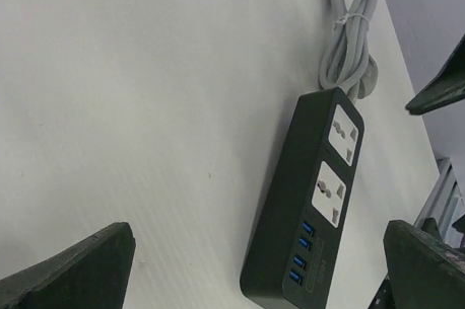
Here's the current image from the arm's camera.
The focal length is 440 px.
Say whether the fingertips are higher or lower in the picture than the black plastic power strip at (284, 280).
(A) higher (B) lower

A

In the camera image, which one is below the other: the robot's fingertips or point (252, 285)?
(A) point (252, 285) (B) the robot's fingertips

A

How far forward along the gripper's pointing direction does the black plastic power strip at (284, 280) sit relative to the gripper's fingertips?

1 in

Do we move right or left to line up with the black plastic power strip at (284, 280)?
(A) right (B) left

A

